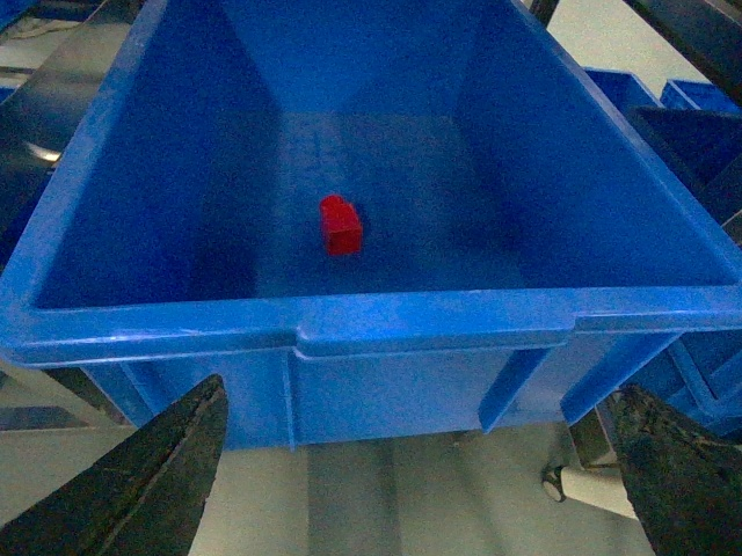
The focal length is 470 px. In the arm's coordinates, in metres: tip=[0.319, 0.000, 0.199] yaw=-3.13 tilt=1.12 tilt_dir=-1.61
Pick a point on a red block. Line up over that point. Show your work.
Red block: at (341, 222)
Going straight down, the gripper lands at: (348, 530)
Offset right in the image ≈ -0.020 m
Offset up in the image ≈ 0.252 m
Image right, in the arm's axes = (cos(yaw), sin(yaw)) = (cos(-3.13), sin(-3.13)) = (-1.000, -0.012)
Image up, in the arm's axes = (-sin(yaw), cos(yaw)) = (0.012, -1.000)
Move = offset right × image right + offset up × image up = -0.020 × (-1.000, -0.012) + 0.252 × (0.012, -1.000) = (0.023, -0.252) m
Target = tip + move = (0.319, 0.000) + (0.023, -0.252) = (0.342, -0.252) m
Length of the move = √(0.023² + (-0.252)²) = 0.253 m
Lined up to begin with (within 0.02 m)? 0.253 ≥ 0.02, so no
